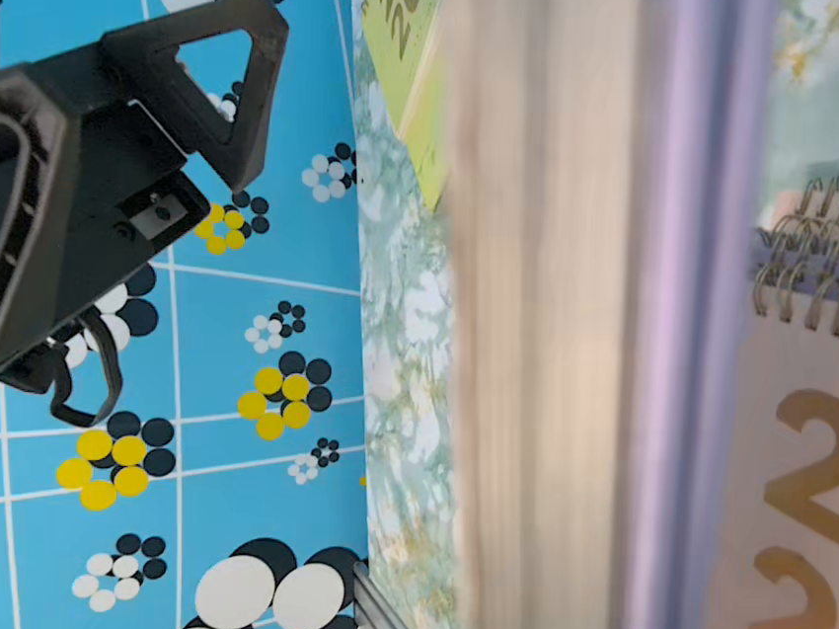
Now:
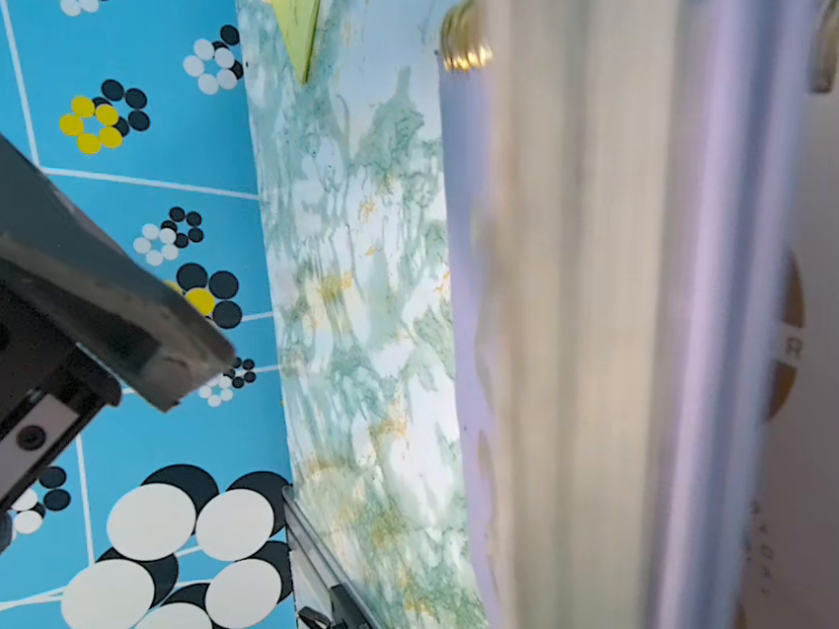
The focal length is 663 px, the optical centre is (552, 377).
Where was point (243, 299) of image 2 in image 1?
[334, 385]
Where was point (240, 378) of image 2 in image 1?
[325, 458]
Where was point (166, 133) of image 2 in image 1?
[282, 236]
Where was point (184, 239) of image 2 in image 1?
[288, 329]
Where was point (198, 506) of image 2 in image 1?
[278, 578]
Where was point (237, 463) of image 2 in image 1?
[316, 539]
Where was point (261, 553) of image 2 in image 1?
[329, 627]
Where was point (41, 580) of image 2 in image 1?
out of view
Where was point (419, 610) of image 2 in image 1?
out of view
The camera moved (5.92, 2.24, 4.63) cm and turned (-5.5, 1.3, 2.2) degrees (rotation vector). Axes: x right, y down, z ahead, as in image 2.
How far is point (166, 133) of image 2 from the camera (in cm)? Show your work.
Match in image 1: (282, 236)
Lens distortion: small, but non-square pixels can throw off triangulation
Estimated depth ≈ 62.8 cm
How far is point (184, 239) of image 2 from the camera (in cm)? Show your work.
Match in image 1: (288, 329)
Lens distortion: small
Corrected for the turn = (288, 329) rotated by (5.5, -1.3, -2.2) degrees = (264, 274)
Parallax in x = 264 - 184 = 80 px
Pixels from centre = 264 - 552 = -288 px
Depth = (focal length × move right - pixels from centre × move ahead) / parallax = (663 × 5.92 - (-288) × 4.63) / 80 = (3924.96 - (-1333.44)) / 80 = 5258.4 / 80 = 65.7 cm
